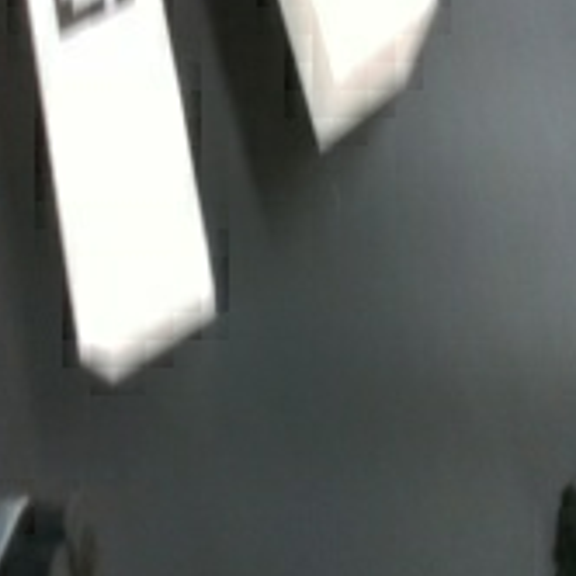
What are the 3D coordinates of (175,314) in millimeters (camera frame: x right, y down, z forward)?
(-29, 4, 141)

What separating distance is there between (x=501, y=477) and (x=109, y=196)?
0.381 feet

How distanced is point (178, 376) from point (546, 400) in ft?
0.350

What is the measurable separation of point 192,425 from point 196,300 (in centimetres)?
2.4

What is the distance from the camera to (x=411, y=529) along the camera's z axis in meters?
0.155

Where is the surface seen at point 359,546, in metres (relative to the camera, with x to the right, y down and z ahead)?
(0.020, 0.040, 0.154)

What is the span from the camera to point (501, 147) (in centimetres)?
16.9

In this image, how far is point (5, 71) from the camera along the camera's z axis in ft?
0.531

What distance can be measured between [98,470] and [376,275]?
8.4 centimetres

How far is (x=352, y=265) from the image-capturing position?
16.2 centimetres

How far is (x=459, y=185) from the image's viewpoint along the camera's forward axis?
0.167 m

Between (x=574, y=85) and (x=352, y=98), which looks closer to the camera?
(x=352, y=98)

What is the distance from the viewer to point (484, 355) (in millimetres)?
162

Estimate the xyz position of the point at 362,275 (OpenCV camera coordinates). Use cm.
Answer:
(2.2, -0.2, 16.2)

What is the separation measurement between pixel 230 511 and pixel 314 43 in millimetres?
76

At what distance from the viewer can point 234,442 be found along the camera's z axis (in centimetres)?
15.5

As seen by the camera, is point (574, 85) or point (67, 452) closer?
point (67, 452)

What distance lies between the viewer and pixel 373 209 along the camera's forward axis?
0.540 feet

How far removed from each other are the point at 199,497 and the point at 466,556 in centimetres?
7.5

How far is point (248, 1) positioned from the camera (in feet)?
0.554
